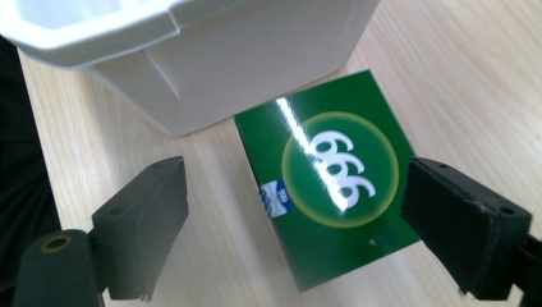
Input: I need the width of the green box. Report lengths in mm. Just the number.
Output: 72
